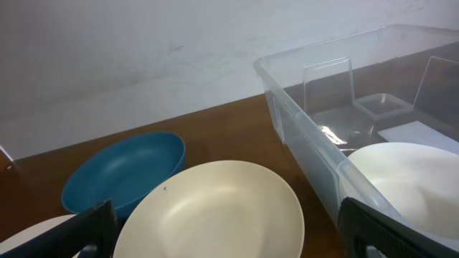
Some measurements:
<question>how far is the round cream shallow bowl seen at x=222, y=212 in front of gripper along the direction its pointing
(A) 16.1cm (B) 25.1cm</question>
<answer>(A) 16.1cm</answer>
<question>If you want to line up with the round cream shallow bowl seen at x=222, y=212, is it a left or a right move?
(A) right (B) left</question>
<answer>(B) left</answer>
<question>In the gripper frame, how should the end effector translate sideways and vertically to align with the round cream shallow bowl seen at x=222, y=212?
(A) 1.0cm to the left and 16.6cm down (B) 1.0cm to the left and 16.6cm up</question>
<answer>(A) 1.0cm to the left and 16.6cm down</answer>
